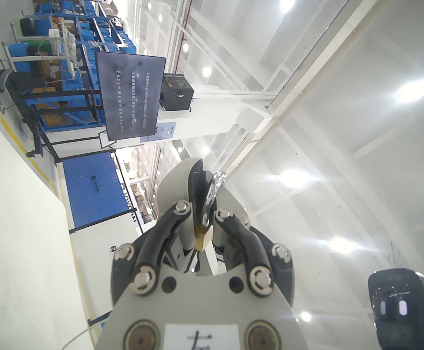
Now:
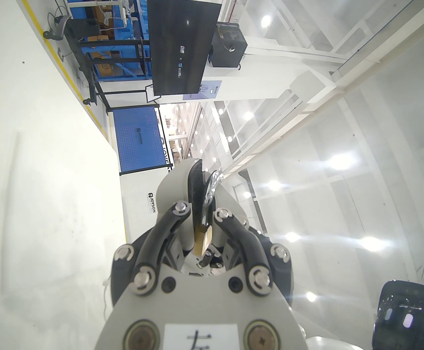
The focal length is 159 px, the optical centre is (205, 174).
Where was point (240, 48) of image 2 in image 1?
[188, 94]
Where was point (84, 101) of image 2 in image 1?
[27, 154]
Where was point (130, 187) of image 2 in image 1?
[85, 244]
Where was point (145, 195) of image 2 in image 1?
[106, 250]
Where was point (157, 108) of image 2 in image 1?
[113, 153]
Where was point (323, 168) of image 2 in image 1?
[280, 186]
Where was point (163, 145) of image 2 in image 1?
[124, 191]
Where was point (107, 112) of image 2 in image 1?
[55, 163]
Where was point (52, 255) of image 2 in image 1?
out of view
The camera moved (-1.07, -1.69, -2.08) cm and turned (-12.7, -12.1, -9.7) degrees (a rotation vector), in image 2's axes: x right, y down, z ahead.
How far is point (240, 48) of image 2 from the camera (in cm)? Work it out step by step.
Match in image 1: (188, 94)
Lens distortion: too large to triangulate
Depth by eye ≈ 298.4 cm
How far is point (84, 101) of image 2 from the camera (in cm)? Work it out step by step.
Match in image 1: (27, 154)
Lens distortion: too large to triangulate
Depth by eye ≈ 217.5 cm
